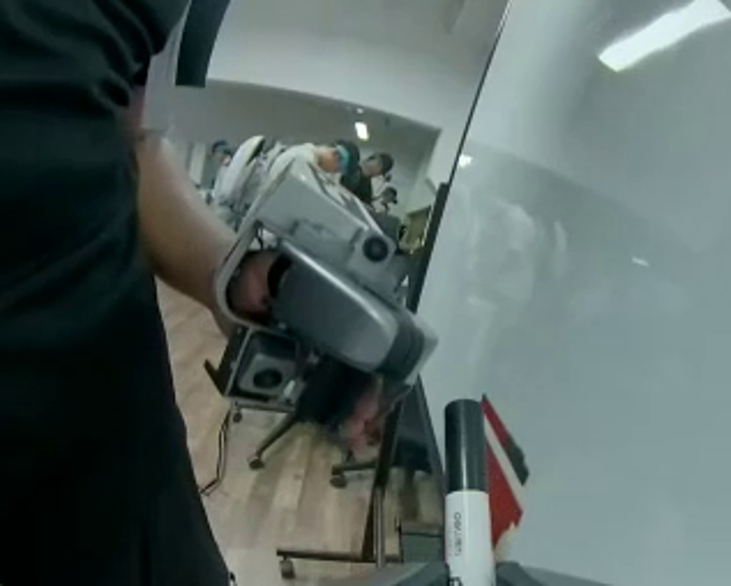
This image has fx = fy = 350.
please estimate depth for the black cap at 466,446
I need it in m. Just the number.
0.11
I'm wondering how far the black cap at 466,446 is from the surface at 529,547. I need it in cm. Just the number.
9
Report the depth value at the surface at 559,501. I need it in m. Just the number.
0.13
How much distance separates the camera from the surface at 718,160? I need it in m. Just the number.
0.09
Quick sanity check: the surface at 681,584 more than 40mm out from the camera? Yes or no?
Yes.
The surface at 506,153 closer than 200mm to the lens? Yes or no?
No.
